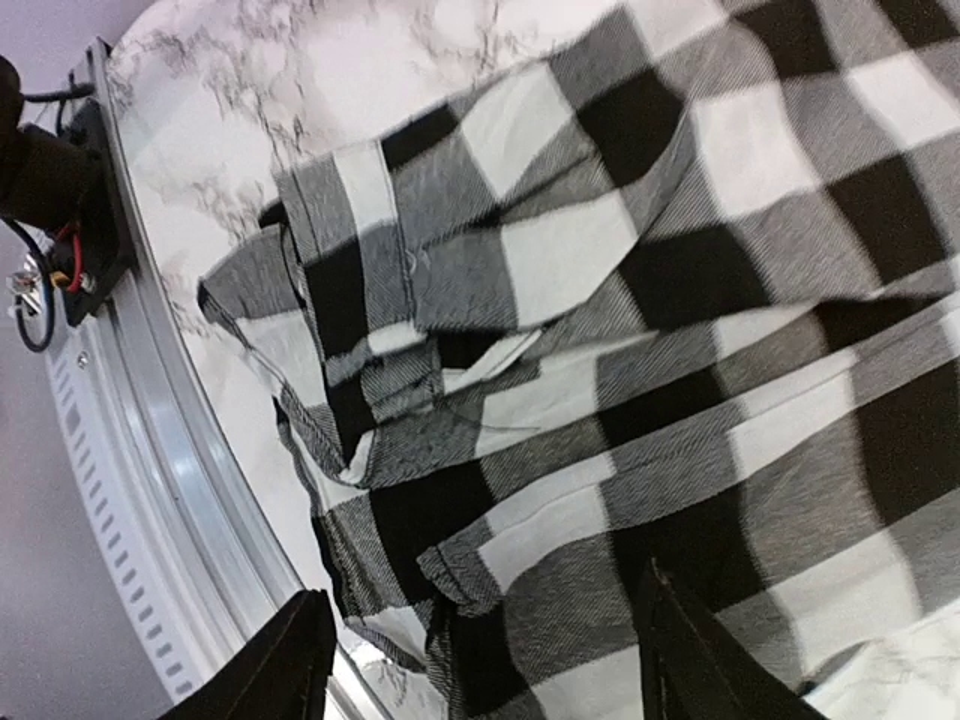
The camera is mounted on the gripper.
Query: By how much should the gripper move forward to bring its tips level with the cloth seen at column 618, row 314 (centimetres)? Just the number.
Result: 7.1
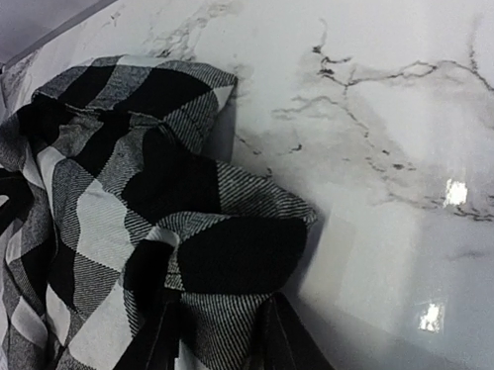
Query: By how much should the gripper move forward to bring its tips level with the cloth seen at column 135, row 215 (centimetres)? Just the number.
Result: 3.6
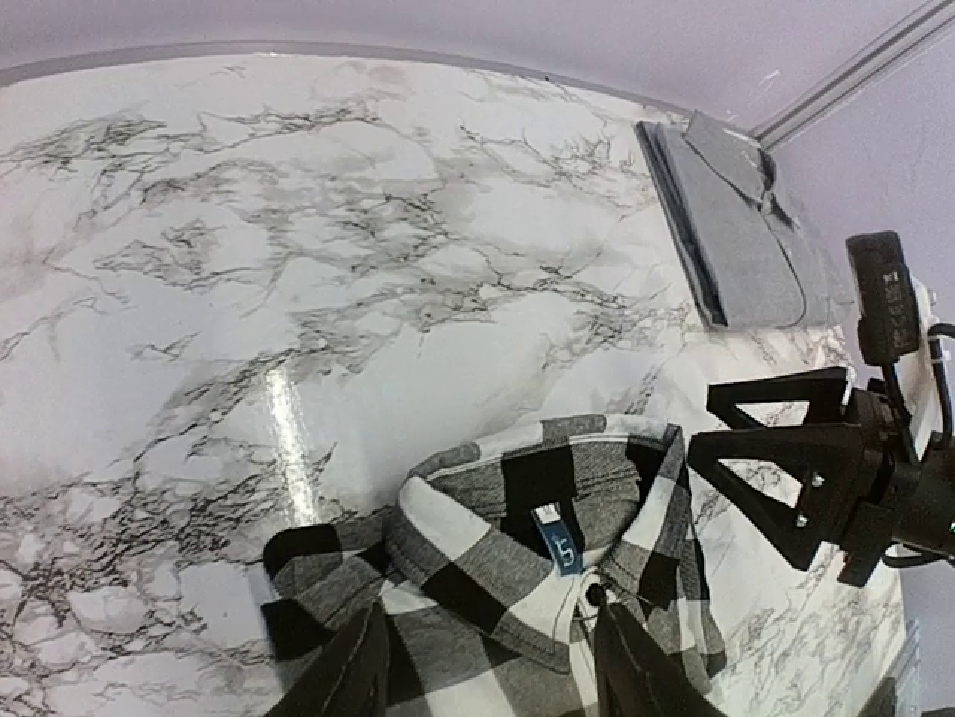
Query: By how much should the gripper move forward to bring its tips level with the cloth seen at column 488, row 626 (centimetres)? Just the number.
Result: 7.2
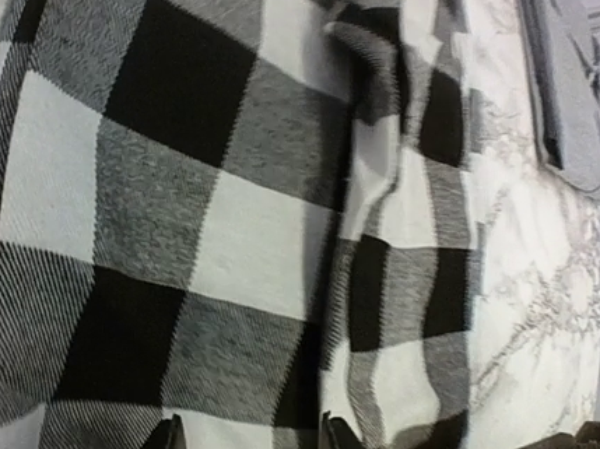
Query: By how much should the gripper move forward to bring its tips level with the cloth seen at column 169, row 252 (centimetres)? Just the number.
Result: 3.7
